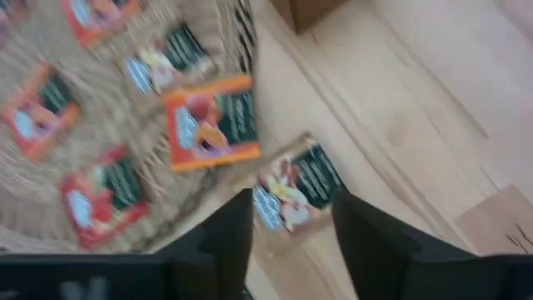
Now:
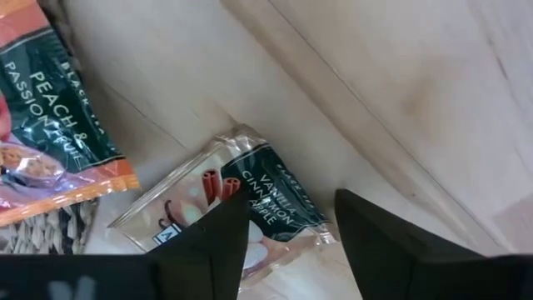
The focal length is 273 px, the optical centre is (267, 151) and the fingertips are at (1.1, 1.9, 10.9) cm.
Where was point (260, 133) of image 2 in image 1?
[316, 138]
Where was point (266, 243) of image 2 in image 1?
[309, 208]
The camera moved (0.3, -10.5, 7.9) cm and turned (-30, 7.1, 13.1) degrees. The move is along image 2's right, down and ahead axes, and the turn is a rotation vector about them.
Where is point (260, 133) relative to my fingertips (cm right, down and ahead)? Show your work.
In image 1: (316, 138)
Lens distortion: small
Without the rotation = (316, 138) rotated by (30, -7.1, -13.1) degrees = (264, -31)
Shift in y = -31 - 133 = -164 px
Pixels from centre = -31 - 151 = -182 px
Depth = (focal length × move down - pixels from centre × move ahead) / shift = (273 × (-10.5) - (-182) × 7.9) / (-164) = (-2866.5 - (-1437.8)) / (-164) = -1428.7 / (-164) = 8.7 cm
Right of the camera = (x - centre x) × depth / focal length = (260 - 267) × 8.7 / 273 = -0.2 cm
Down from the camera = (y - centre y) × depth / focal length = (133 - 151) × 8.7 / 273 = -0.6 cm
Offset = (right, down, depth) - fingertips = (-0.2, -0.6, 8.7) - (1.1, 1.9, 10.9) = (-1.3, -2.5, -2.2) cm
Between the fingers? no
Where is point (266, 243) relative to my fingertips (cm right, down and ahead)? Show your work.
In image 1: (309, 208)
Lens distortion: small
Without the rotation = (309, 208) rotated by (30, -7.1, -13.1) degrees = (270, 55)
Shift in y = 55 - 243 = -188 px
Pixels from centre = 55 - 151 = -96 px
Depth = (focal length × move down - pixels from centre × move ahead) / shift = (273 × (-10.5) - (-96) × 7.9) / (-188) = (-2866.5 - (-758.4)) / (-188) = -2108.1 / (-188) = 11.2 cm
Right of the camera = (x - centre x) × depth / focal length = (266 - 267) × 11.2 / 273 = 0.0 cm
Down from the camera = (y - centre y) × depth / focal length = (243 - 151) × 11.2 / 273 = 3.8 cm
Offset = (right, down, depth) - fingertips = (0.0, 3.8, 11.2) - (1.1, 1.9, 10.9) = (-1.1, 1.9, 0.3) cm
Between the fingers? no
